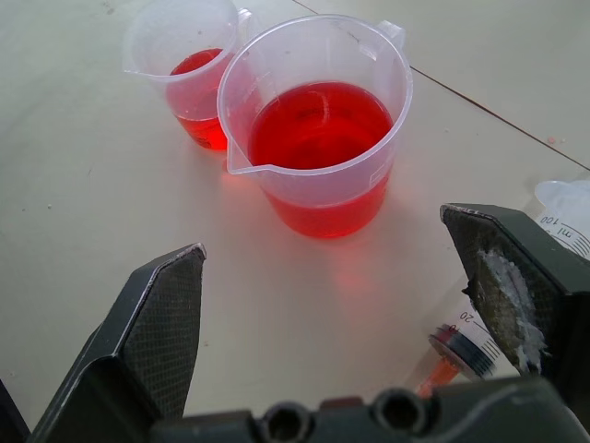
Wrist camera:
The point at (x=477, y=183) or the point at (x=110, y=212), farther from camera?
Answer: point at (x=110, y=212)
Where along the depth axis is the point at (x=94, y=291), counting from the camera, in centimetres? Roughly is fine. Leave out the unit.
Answer: 25
how far the point at (x=477, y=183) from the point at (x=143, y=150)
I need it in centimetres. Roughly is fine. Leave out the unit.
Answer: 25
Tell me the distance between the point at (x=94, y=291) and the point at (x=80, y=219). I need it in centimetres. Roughly is fine. Leave out the unit.
Answer: 6
Measure the point at (x=110, y=212) to the point at (x=363, y=371), straight line. I need it in centimetres. Roughly is fine. Leave out the unit.
Answer: 21
Distance of the point at (x=115, y=92) from the lens, in centimetres? Roughly is fine. Leave out the unit.
Answer: 32
In terms of distance from the camera, does the point at (x=80, y=219) exceed the point at (x=363, y=371)?
Answer: yes
What's the distance to the point at (x=143, y=150) from the camera position, in centimetres? Roughly is fine. Leave out the unit.
Answer: 29
